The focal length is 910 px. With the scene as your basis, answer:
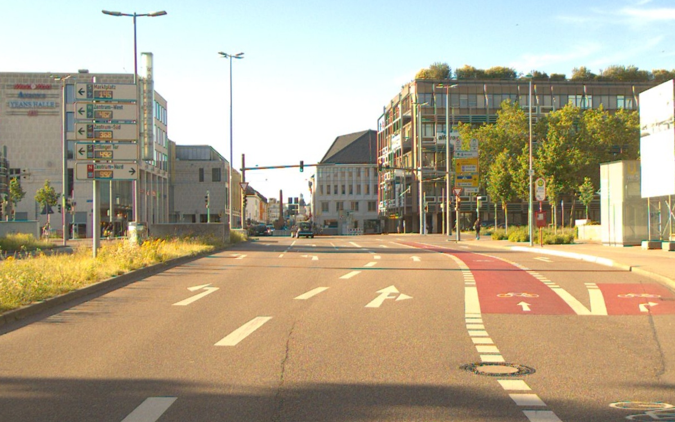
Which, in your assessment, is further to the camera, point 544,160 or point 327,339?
point 544,160

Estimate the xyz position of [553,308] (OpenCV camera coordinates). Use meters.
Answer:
(3.56, 1.53, 14.78)

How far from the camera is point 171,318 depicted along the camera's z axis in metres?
13.4

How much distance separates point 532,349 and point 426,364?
1654 millimetres

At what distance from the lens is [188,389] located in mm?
8126

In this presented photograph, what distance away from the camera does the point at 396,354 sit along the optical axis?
10087mm

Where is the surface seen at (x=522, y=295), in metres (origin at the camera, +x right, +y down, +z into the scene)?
(3.49, 1.51, 16.99)

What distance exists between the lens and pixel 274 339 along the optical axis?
11145 mm

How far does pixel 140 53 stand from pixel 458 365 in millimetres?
20281

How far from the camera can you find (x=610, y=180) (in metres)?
47.4

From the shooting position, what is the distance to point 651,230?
45450mm

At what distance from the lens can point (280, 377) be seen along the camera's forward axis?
870 cm

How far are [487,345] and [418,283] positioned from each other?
9.51m

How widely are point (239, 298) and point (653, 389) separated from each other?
9.63 m

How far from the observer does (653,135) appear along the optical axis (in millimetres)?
40254

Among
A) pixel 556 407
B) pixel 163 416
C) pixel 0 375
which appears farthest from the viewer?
pixel 0 375

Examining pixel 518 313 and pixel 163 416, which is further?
pixel 518 313

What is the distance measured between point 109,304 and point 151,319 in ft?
7.81

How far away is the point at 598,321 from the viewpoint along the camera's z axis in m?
13.1

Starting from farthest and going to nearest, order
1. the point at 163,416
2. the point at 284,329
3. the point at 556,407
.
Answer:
1. the point at 284,329
2. the point at 556,407
3. the point at 163,416

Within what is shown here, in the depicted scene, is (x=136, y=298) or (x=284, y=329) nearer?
(x=284, y=329)

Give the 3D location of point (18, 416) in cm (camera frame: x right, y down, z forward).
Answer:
(-241, 149, 700)

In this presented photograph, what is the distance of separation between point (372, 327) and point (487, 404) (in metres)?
4.97
